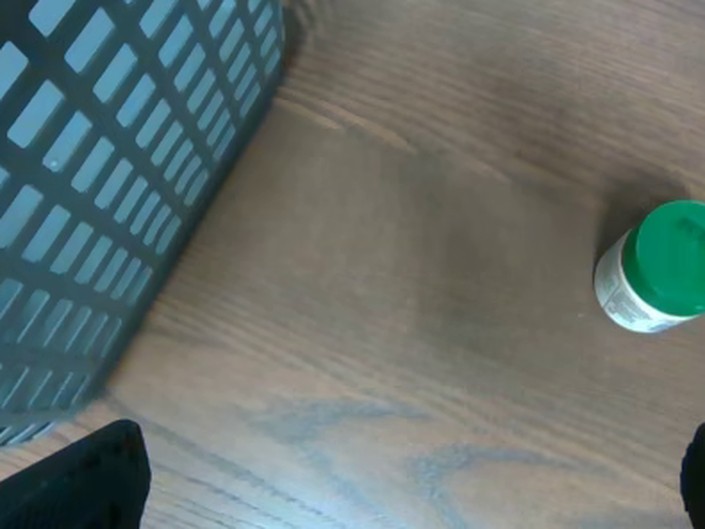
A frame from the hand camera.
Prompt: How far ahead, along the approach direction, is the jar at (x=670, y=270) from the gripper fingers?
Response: ~22.2 centimetres

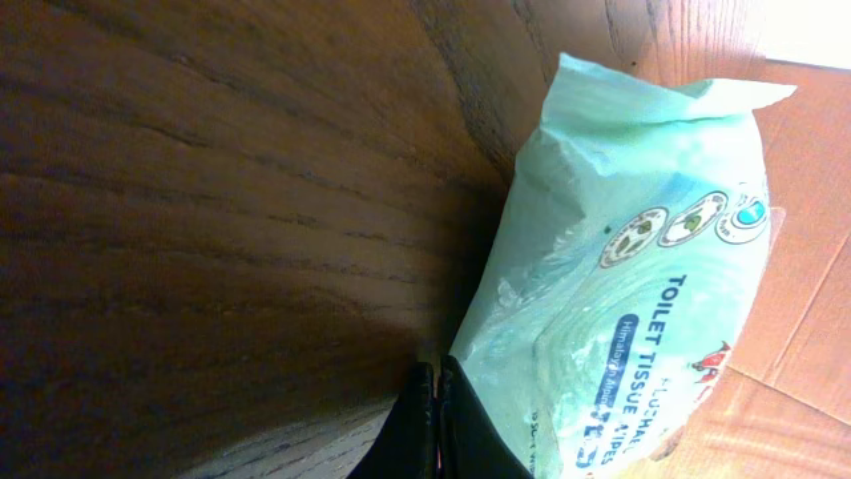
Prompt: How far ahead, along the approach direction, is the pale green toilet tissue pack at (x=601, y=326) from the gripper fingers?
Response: ~0.8 centimetres

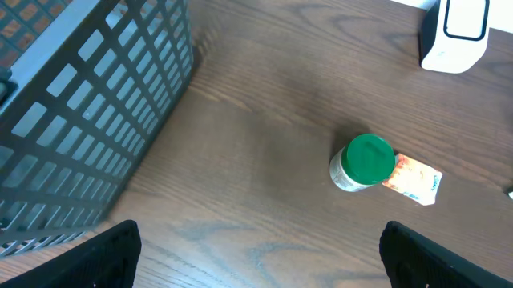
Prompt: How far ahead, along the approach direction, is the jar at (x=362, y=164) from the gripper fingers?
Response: ~22.3 centimetres

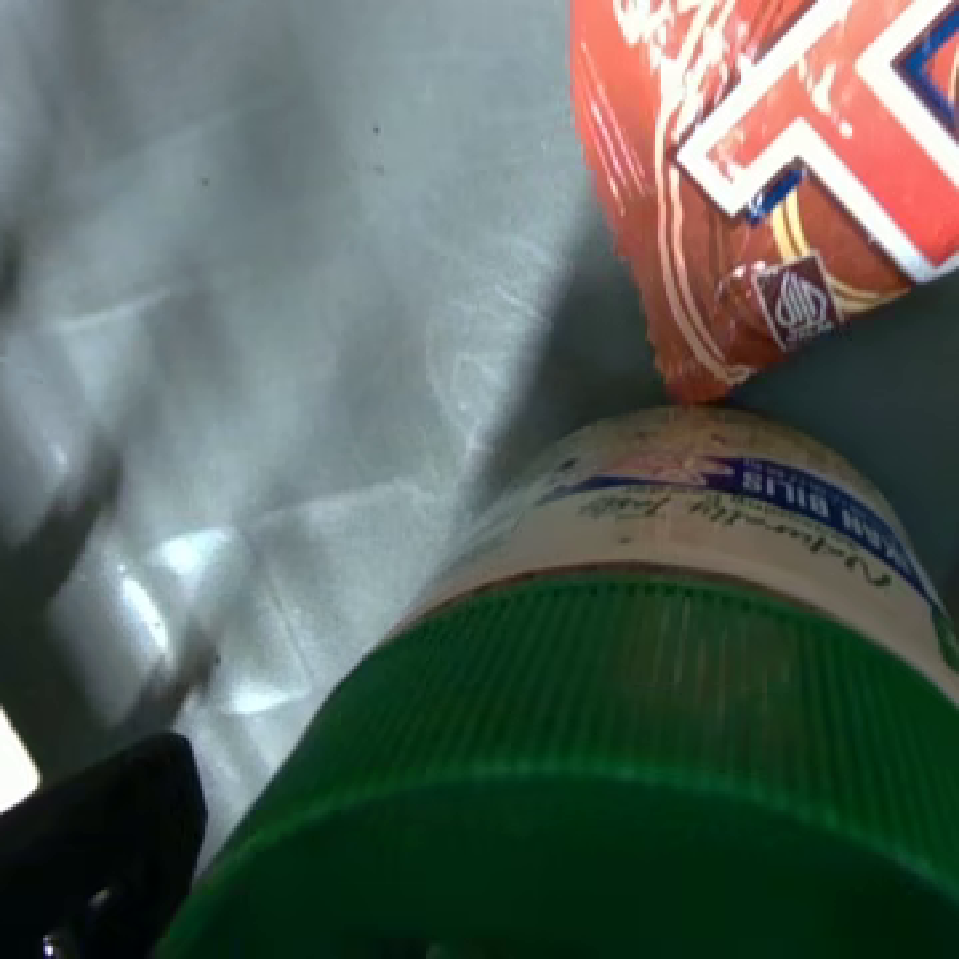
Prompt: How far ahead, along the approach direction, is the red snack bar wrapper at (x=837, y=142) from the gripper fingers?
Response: ~3.0 centimetres

